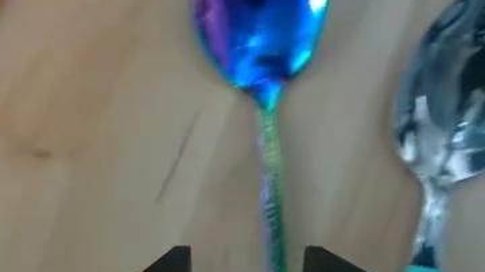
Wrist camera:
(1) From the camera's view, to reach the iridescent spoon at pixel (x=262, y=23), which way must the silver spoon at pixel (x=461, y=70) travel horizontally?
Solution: left
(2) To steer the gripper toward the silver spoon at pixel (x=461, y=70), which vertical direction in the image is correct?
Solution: up
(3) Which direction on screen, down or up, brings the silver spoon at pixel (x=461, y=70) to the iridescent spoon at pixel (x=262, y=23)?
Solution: up
